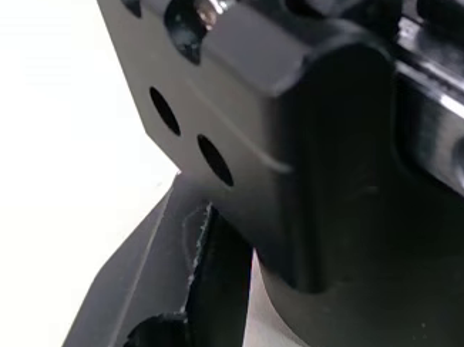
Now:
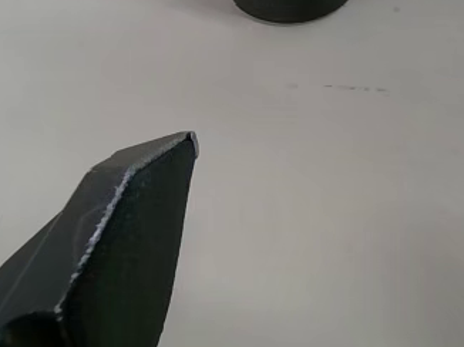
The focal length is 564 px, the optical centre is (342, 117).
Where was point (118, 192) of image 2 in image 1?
on the gripper
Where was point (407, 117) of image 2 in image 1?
out of view
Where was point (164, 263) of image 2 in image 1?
on the gripper
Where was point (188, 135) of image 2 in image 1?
on the gripper
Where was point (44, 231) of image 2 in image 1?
on the gripper
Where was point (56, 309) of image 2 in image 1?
on the gripper
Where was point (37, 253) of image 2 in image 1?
on the gripper
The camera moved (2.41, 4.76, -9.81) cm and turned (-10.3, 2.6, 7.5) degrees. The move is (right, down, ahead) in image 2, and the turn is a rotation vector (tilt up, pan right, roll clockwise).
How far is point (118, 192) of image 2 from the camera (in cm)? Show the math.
In image 1: it moves with the camera, so can't triangulate
Estimated depth ≈ 7.0 cm
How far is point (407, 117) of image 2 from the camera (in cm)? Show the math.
In image 1: out of view, so can't triangulate
Estimated depth ≈ 17.0 cm
